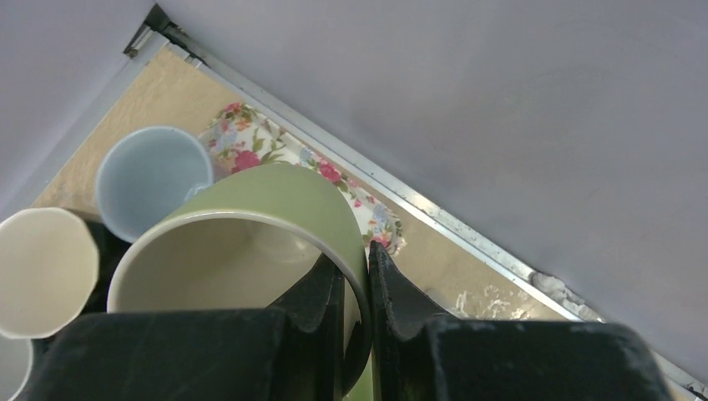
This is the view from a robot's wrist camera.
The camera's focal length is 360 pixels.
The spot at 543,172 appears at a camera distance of 22.0 centimeters.
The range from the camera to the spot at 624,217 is 20.8 centimeters.
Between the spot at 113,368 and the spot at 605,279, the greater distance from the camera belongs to the spot at 605,279.
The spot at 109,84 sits 38.9 centimeters from the camera.
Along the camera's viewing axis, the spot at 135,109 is 36.8 centimeters out.
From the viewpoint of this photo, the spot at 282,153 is 35.0 centimeters away.
